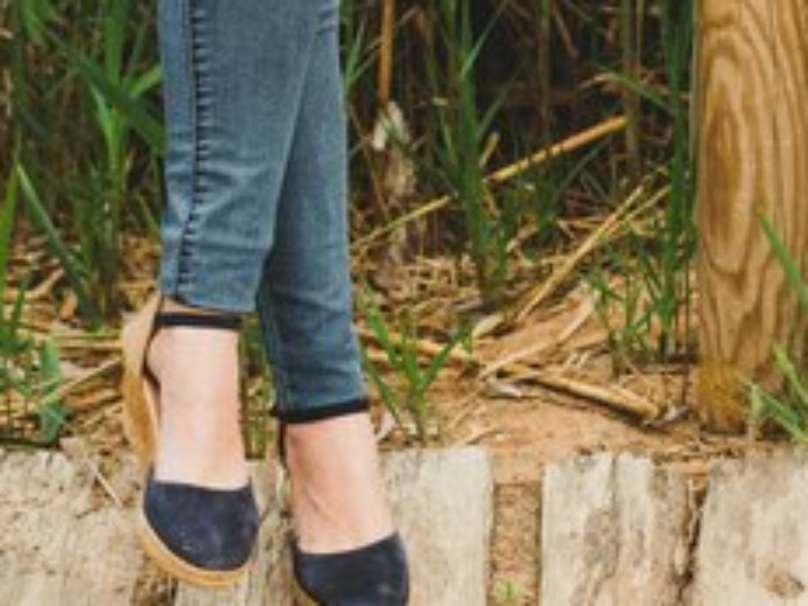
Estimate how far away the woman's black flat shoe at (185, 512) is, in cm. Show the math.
Opposite edges: (174, 307), (204, 586)
Actual size parallel to the image plane ≈ 20.6 cm
Apparent size = √((204 - 174)² + (586 - 307)²) = 281 px
Focal length ≈ 2770 px
Distance = focal length × actual size / apparent size = 2770 × 20.6 / 281 = 203.1 cm
